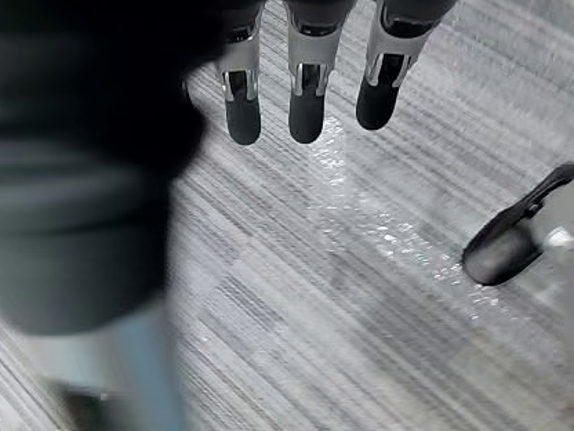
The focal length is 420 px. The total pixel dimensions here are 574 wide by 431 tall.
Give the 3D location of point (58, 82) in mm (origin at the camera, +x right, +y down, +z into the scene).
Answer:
(-32, -19, 57)

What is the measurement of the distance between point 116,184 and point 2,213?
2.7 cm

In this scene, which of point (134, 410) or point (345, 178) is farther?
point (345, 178)

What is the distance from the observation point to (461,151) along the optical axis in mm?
565

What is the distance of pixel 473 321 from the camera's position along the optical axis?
1.846 ft

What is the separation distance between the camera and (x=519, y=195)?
21.66 inches

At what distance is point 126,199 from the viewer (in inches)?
2.74

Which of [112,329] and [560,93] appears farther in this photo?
[560,93]

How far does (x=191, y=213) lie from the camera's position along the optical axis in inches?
26.50

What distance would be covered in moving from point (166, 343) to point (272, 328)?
478 mm

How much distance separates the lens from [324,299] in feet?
2.02

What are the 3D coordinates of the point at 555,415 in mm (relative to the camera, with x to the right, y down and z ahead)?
(336, 250, 542)

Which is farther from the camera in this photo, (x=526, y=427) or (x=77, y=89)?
(x=526, y=427)

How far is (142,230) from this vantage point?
0.286 ft

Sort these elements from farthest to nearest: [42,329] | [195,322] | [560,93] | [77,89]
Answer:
[195,322]
[560,93]
[42,329]
[77,89]

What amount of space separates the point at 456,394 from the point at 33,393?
0.67 meters

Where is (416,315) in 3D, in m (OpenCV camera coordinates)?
(0.176, 0.137, 0.582)

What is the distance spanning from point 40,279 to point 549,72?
628 millimetres

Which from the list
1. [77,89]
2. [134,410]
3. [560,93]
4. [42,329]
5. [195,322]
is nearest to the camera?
[77,89]

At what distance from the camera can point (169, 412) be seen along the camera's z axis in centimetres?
19.4

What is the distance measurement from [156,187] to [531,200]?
1.683 ft

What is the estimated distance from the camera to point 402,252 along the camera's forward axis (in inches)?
23.08

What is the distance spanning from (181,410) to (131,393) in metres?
0.04
